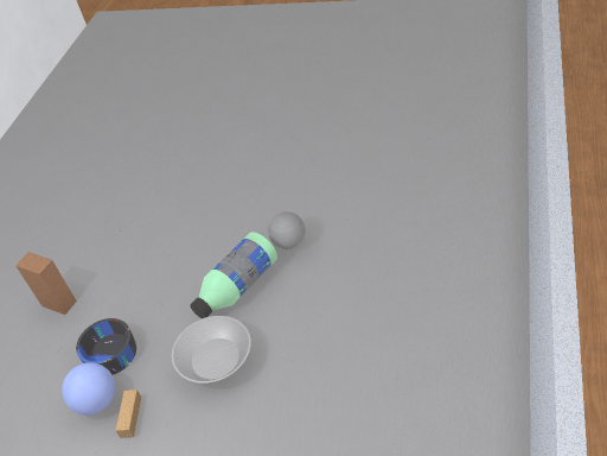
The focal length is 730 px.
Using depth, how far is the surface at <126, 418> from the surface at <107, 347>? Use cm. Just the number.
14.1
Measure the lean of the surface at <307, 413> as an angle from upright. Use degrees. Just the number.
90
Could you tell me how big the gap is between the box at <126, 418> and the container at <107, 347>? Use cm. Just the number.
4.7
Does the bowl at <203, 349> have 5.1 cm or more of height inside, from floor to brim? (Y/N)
N
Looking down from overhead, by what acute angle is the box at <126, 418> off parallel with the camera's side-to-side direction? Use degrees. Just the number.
89
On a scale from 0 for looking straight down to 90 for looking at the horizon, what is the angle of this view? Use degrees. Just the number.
46
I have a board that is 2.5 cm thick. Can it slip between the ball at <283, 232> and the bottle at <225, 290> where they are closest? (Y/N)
N
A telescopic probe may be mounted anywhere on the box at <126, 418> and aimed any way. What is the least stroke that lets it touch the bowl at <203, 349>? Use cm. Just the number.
5.6
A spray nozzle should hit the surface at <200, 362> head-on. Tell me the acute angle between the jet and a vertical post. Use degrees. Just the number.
0
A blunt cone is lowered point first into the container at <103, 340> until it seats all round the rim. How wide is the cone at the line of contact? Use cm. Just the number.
6.9
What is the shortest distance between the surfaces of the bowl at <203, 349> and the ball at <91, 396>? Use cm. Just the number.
7.9
